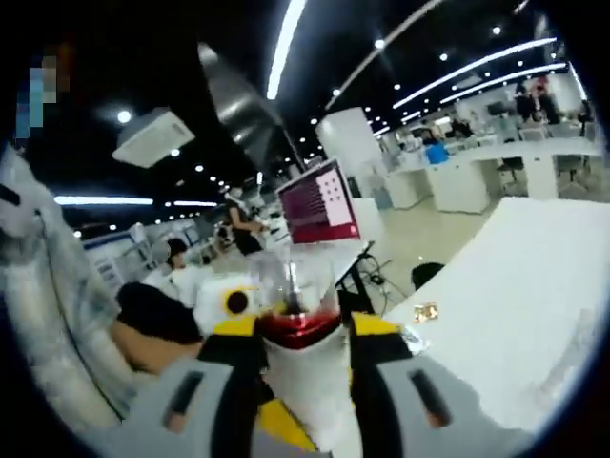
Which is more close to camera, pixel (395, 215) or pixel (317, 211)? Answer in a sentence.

That's pixel (317, 211).

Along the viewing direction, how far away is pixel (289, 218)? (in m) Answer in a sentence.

The depth is 0.74 m.

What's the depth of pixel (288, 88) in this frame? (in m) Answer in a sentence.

The depth is 2.75 m.

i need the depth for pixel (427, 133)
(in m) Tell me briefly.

Roughly 3.76 m.

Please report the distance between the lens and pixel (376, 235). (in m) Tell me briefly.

Somewhere near 2.01 m.

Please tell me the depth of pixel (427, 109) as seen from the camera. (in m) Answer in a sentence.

That's 4.33 m.

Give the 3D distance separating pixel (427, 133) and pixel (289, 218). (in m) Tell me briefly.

Approximately 4.81 m.

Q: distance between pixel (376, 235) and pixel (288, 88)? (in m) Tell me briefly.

Best guess: 2.73 m.

